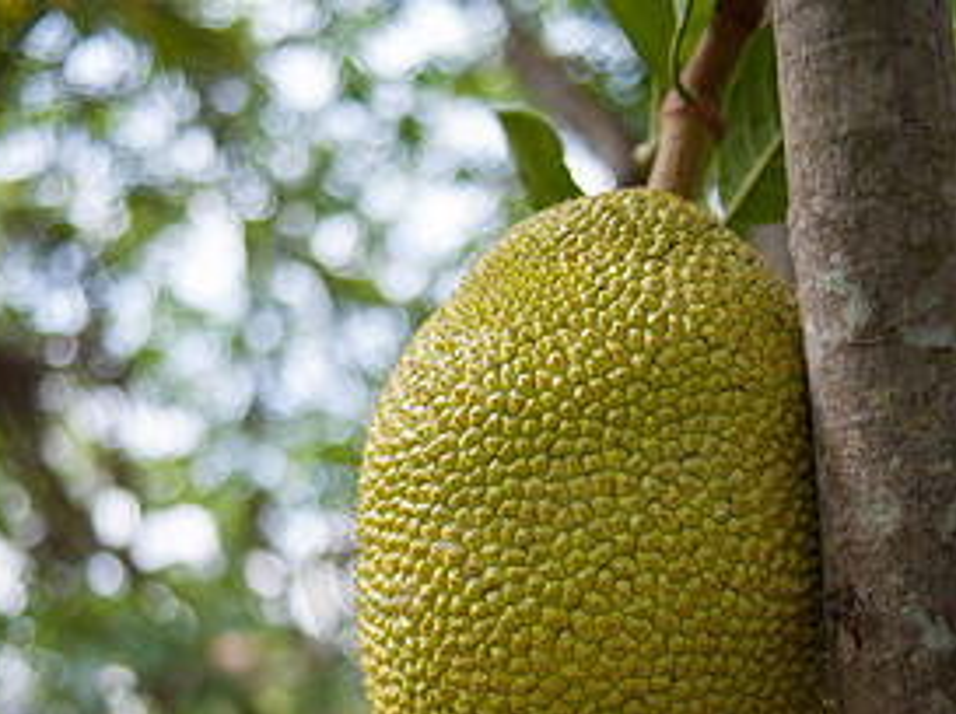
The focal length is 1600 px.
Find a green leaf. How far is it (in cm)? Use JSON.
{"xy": [754, 141], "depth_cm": 92.0}
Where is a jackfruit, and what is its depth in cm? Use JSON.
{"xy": [597, 547], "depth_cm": 75.6}
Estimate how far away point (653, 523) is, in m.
0.756
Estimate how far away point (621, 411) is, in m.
0.776
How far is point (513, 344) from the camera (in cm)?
81.7
